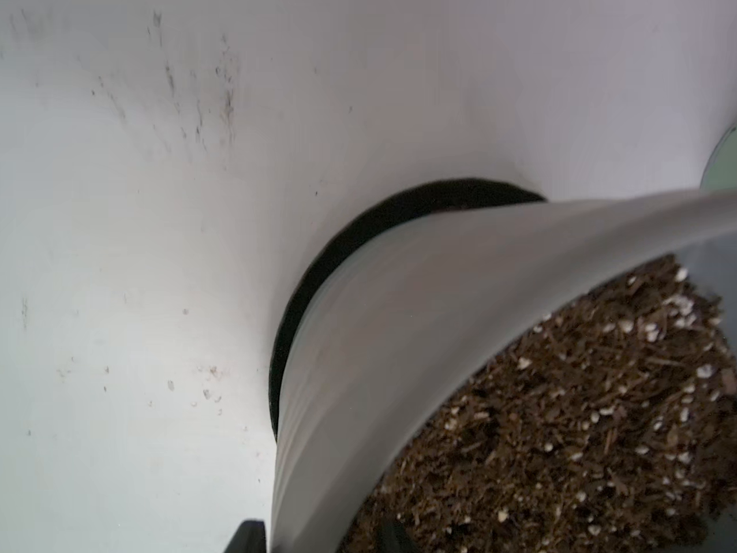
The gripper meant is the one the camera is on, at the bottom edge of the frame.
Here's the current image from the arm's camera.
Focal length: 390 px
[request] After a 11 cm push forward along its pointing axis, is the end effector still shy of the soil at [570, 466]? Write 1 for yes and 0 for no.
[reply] 0
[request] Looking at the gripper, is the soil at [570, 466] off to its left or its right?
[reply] right
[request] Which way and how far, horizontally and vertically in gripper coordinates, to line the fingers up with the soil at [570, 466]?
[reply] 10.1 cm right; 3.4 cm down
